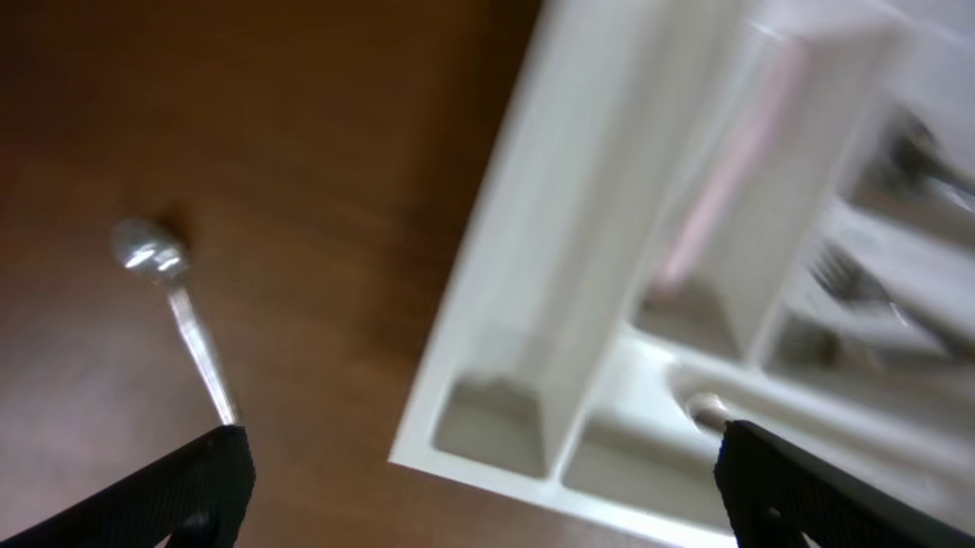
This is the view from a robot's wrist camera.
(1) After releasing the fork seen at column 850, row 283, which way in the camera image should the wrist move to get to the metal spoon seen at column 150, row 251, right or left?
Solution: left
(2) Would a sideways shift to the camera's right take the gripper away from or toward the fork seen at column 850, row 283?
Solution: toward
